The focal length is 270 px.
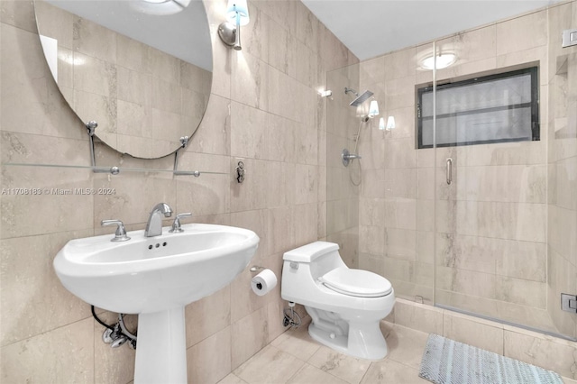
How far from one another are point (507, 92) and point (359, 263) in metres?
1.77

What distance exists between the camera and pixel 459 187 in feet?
7.05

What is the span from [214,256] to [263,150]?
995mm

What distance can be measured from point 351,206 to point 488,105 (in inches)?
51.4

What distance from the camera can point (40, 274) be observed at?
2.74 feet

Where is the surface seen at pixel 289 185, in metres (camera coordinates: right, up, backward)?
(0.01, 0.05, -1.85)

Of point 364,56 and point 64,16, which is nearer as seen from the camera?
point 64,16

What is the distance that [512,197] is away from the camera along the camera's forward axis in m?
2.04

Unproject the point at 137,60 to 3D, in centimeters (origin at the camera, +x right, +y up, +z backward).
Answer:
(-60, 52, -107)

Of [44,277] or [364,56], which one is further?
[364,56]

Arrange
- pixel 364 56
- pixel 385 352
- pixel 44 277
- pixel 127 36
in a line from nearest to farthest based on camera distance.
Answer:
1. pixel 44 277
2. pixel 127 36
3. pixel 385 352
4. pixel 364 56

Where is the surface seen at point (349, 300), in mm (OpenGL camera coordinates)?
(340, -607, -1501)

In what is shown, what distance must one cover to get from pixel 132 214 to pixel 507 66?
273cm

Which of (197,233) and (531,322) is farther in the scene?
(531,322)

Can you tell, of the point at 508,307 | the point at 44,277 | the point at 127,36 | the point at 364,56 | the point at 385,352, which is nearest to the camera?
the point at 44,277

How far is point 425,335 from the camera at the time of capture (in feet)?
6.02

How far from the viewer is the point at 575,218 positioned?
5.23 ft

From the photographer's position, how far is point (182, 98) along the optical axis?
1.21 metres

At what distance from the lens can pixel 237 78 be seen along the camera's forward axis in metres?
1.47

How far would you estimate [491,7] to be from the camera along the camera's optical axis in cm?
196

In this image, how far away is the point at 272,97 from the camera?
5.62 feet

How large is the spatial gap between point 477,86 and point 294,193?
1.69m

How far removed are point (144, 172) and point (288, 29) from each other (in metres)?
1.41
